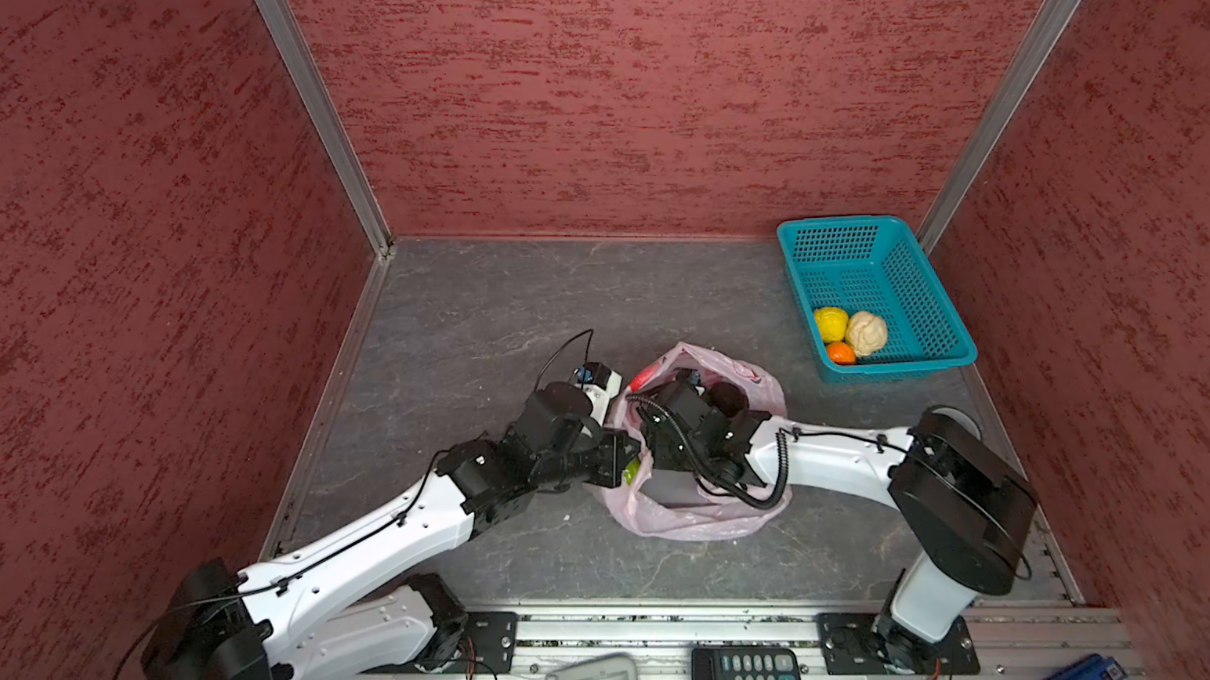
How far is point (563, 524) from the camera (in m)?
0.86
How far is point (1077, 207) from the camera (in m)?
0.86
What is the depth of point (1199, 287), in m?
0.68
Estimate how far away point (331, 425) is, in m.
0.97
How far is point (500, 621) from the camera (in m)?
0.77
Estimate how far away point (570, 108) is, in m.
1.02
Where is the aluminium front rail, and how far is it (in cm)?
(562, 634), 76.8 cm
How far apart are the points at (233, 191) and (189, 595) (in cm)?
58.8
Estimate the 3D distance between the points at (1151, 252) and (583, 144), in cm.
87.1
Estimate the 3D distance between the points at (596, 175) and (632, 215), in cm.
12.9
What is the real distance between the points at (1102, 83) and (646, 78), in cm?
67.3
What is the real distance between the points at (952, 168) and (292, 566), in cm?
123.3
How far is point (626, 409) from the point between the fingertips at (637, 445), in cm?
7.4
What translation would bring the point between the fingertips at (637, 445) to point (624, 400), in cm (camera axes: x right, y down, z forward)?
-1.8, -7.1, -5.1
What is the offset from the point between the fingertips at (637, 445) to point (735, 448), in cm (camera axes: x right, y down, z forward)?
10.8, -3.3, -13.6
